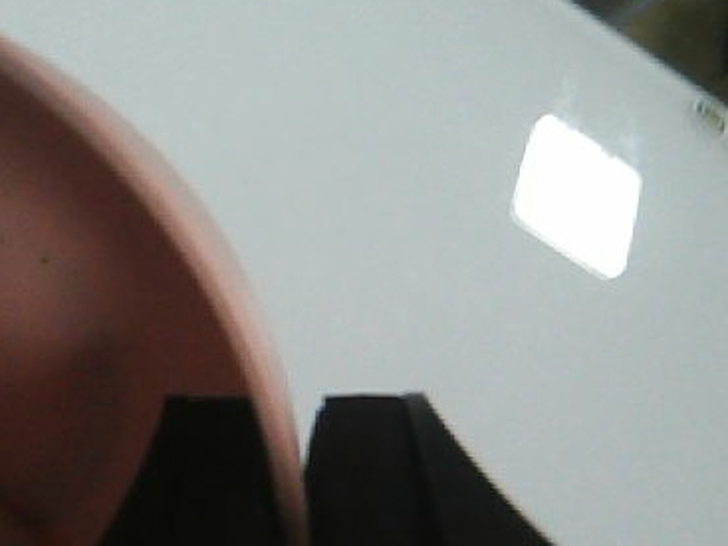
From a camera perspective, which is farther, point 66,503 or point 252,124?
point 252,124

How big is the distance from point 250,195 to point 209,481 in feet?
1.265

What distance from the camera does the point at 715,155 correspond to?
2.291ft

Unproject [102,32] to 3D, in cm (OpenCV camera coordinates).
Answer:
(-12.9, -11.9, 46.7)

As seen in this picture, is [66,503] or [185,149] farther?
[185,149]

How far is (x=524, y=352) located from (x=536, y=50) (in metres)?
0.223

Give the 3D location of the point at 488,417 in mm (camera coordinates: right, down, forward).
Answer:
(62, 72, 497)

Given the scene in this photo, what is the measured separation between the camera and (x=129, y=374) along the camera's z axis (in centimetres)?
15.4

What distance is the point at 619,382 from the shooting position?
55.5cm

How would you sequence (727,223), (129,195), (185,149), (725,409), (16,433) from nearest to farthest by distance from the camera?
(129,195) → (16,433) → (185,149) → (725,409) → (727,223)

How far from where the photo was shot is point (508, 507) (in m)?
0.092

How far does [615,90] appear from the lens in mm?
671

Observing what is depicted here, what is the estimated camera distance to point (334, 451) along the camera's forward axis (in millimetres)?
104

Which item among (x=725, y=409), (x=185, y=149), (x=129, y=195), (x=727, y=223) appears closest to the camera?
(x=129, y=195)

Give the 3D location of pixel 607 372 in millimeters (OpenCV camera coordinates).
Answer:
(134, 54, 553)

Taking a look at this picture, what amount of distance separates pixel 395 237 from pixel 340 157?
0.170 feet

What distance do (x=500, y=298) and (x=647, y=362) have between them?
0.102m

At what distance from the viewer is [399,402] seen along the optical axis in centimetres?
11.3

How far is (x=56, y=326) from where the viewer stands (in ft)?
0.518

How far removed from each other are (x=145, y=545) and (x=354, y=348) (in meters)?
0.384

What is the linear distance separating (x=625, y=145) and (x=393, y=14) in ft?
0.597

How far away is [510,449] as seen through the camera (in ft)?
1.629

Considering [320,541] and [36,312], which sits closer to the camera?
[320,541]
